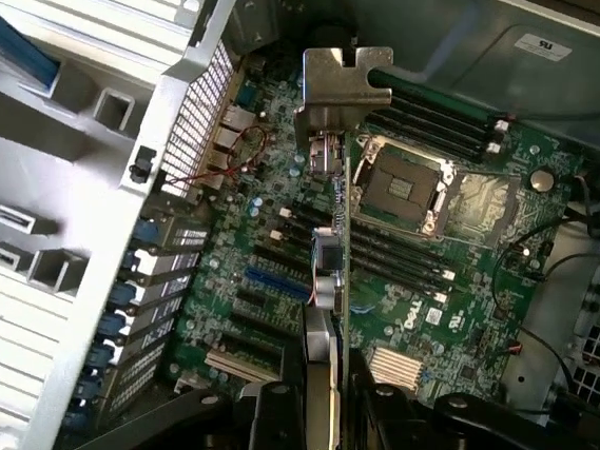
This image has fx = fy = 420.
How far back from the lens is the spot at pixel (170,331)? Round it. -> ~0.36 metres
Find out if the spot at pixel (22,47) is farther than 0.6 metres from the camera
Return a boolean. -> false
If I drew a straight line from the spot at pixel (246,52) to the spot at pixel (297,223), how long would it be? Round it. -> ~0.14 metres
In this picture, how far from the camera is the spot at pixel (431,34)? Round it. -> ~0.29 metres
